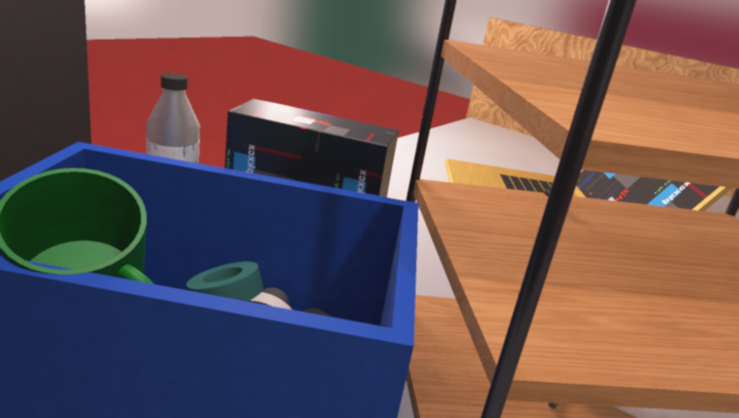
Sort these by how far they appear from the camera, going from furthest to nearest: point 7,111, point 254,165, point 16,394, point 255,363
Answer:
point 7,111 → point 254,165 → point 16,394 → point 255,363

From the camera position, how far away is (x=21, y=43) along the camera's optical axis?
1424 mm

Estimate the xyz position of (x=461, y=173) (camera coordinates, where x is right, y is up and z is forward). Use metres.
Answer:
(0.172, 0.066, 1.065)

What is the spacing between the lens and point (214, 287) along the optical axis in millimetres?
429

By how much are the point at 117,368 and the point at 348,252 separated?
0.218 m

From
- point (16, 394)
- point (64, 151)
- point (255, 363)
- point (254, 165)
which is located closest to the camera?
point (255, 363)

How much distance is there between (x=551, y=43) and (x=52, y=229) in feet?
4.082

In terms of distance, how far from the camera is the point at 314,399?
32.6cm

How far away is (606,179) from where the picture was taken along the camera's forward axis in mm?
1008

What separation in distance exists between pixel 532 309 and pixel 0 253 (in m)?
0.296

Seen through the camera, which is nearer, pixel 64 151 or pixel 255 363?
pixel 255 363

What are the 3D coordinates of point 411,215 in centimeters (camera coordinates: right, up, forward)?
(3.4, -0.5, 46.2)

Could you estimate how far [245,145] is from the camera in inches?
21.73

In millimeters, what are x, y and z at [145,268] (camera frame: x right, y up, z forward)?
(-206, -55, 526)

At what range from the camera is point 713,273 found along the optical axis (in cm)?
48.8

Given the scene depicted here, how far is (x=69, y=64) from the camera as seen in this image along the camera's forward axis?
1538 mm

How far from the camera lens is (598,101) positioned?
247 mm

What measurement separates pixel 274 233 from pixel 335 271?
64 mm

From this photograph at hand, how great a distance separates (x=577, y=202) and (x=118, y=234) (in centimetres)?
44.0

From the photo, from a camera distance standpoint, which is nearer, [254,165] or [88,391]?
[88,391]

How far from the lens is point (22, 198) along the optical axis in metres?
0.350

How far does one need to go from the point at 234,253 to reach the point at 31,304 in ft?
0.671
